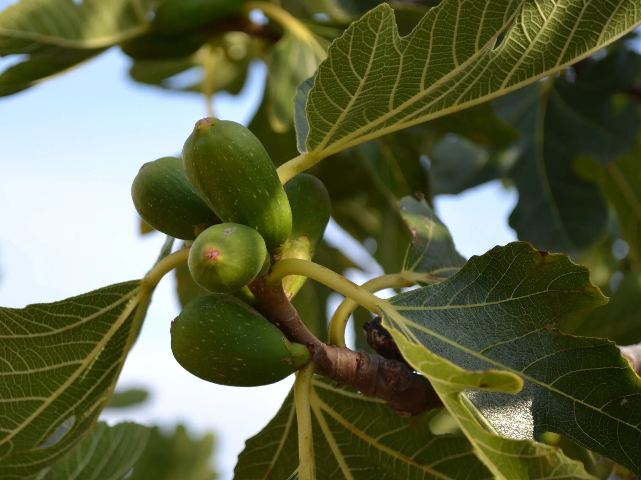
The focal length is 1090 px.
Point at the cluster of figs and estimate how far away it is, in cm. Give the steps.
Position in the image: (232, 247)
Opposite edges: (220, 120), (247, 385)
Size in the image = √((247 - 220)² + (385 - 120)²) = 266 px
Actual size ≈ 9.2 cm
Distance = focal length × actual size / size in the image = 1090 × 9.2 / 266 = 37.7 cm
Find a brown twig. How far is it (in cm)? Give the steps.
Position in the image: (347, 359)
Opposite edges: (248, 285), (438, 407)
Size in the image = √((438 - 248)² + (407 - 285)²) = 226 px
Actual size ≈ 8.4 cm
Distance = focal length × actual size / size in the image = 1090 × 8.4 / 226 = 40.5 cm
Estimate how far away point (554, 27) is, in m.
0.387
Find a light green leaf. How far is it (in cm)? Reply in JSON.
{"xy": [39, 379], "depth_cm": 42.6}
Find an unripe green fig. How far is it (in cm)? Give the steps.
Position in the image: (232, 343)
Opposite edges: (172, 325), (303, 364)
Size in the image = √((303 - 172)² + (364 - 325)²) = 137 px
Actual size ≈ 4.8 cm
Distance = focal length × actual size / size in the image = 1090 × 4.8 / 137 = 38.2 cm
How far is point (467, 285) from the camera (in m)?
0.391
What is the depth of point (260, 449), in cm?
46.7
